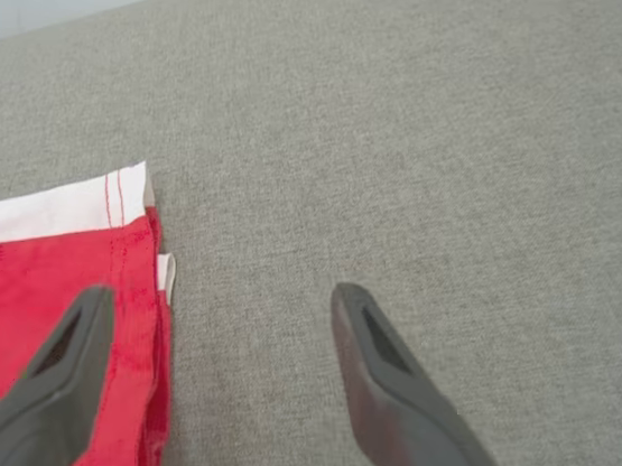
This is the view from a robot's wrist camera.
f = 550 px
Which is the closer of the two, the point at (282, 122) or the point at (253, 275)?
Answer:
The point at (253, 275).
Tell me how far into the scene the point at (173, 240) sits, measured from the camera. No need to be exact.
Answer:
0.22 meters.
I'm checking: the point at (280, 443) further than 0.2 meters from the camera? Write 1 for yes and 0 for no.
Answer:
0
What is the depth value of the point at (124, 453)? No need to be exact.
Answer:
0.14 meters.
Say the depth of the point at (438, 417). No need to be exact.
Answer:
0.08 meters.
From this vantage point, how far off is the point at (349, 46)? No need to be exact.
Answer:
0.29 meters.
